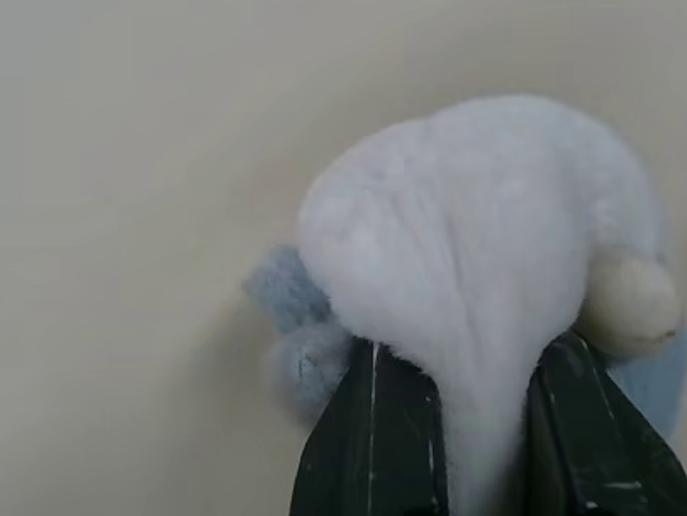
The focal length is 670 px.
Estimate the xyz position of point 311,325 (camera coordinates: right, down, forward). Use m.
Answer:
(-0.004, 0.009, 0.087)

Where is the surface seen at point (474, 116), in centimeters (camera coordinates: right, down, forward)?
(1.9, -2.0, 9.4)

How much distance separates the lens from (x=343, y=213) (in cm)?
8.5

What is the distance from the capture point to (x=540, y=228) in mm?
80

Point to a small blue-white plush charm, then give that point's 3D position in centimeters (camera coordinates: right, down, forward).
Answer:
[482,231], at (1.7, -0.3, 7.9)

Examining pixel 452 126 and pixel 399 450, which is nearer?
pixel 399 450

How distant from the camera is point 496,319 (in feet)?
0.245

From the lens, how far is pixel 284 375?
8.5cm

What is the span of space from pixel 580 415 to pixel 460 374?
0.014 metres

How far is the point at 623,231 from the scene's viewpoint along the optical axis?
0.088m

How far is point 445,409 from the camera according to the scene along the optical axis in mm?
72

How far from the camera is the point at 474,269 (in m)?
0.077

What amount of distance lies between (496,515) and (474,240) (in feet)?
0.103

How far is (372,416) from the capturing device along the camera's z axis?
67 millimetres
